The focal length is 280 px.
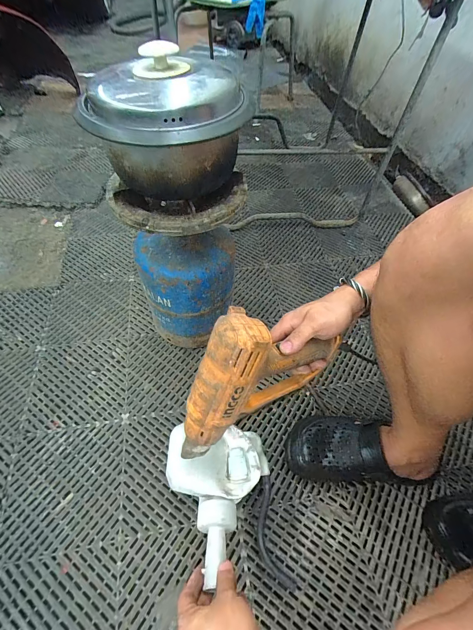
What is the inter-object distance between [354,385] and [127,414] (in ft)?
1.679

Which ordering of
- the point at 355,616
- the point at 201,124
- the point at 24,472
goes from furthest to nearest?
the point at 24,472 → the point at 355,616 → the point at 201,124

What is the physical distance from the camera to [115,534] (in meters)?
0.483

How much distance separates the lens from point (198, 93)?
30.6 centimetres

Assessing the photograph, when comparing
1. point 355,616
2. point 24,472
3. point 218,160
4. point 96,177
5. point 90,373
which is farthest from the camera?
point 96,177

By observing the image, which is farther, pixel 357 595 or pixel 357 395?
pixel 357 395

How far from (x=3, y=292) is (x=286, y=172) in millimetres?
1101

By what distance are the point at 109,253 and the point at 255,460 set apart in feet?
2.376

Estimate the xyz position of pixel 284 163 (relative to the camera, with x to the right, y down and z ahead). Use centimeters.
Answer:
(21.3, -66.8, 125.5)

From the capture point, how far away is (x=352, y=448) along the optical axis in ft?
1.673

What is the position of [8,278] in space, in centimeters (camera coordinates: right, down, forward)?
(-65.7, -10.6, 82.1)

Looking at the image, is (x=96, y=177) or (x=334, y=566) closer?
(x=334, y=566)

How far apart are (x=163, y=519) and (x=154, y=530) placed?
1.9 centimetres

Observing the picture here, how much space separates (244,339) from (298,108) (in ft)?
6.277

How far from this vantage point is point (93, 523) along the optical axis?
1.609ft

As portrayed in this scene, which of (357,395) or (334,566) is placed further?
(357,395)

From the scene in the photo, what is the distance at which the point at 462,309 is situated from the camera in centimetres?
24.3

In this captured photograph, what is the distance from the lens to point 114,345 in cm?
69.3

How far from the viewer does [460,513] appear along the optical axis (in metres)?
0.489

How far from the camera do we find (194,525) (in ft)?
1.623

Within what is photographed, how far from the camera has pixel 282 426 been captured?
60.1cm

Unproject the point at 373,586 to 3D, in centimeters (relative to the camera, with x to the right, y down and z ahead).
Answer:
(22.3, 44.1, 46.3)

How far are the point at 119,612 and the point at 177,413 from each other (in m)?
0.302
